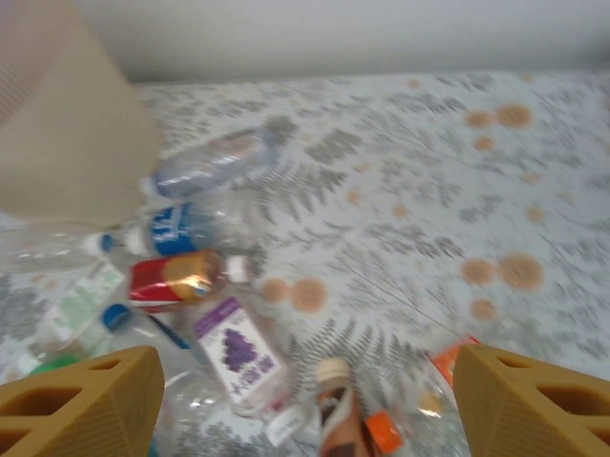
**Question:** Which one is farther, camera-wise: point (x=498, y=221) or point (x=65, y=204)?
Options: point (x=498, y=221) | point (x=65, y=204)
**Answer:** point (x=65, y=204)

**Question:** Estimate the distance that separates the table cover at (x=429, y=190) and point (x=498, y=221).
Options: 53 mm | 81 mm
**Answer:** 81 mm

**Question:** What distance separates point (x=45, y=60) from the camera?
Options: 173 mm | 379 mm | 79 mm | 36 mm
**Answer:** 379 mm

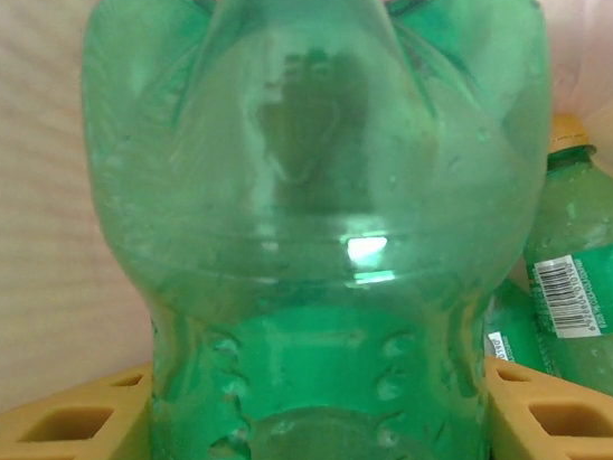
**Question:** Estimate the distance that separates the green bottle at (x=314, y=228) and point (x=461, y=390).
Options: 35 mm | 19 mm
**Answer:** 35 mm

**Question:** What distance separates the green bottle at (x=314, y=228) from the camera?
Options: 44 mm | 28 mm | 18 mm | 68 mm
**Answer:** 68 mm

